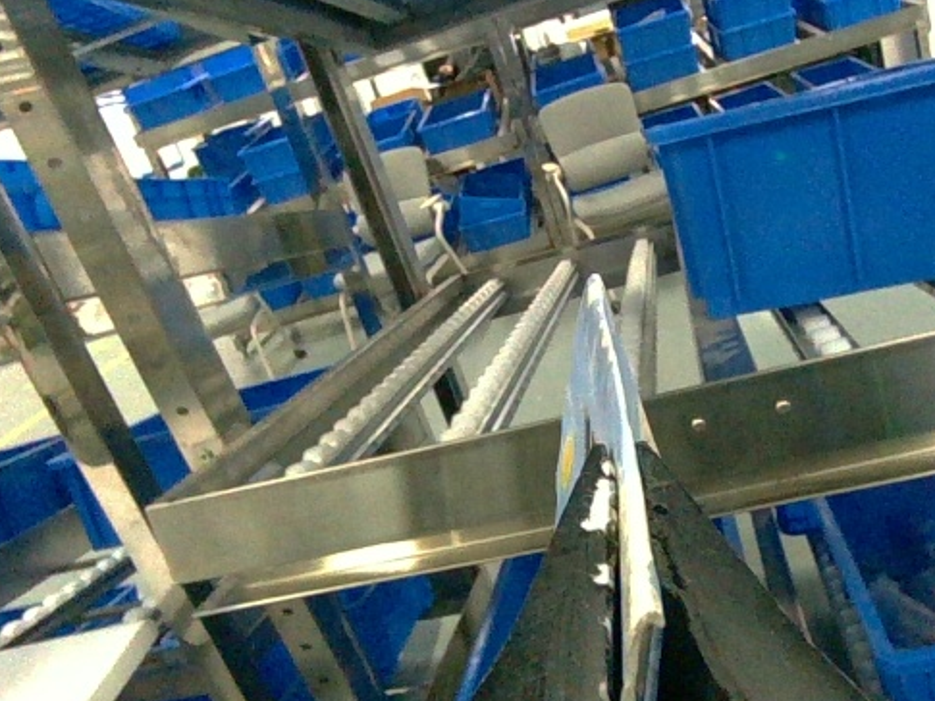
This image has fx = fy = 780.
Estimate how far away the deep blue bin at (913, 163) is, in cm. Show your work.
Real size ≈ 17.7 cm
Endpoints: (896, 70), (934, 278)
Apparent size = √((934 − 896)² + (278 − 70)²) = 211 px
Distance from the camera = focal length × real size / apparent size = 780 × 17.7 / 211 = 65.4 cm
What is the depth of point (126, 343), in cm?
70.3
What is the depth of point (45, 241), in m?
0.704
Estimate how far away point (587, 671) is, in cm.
6.5
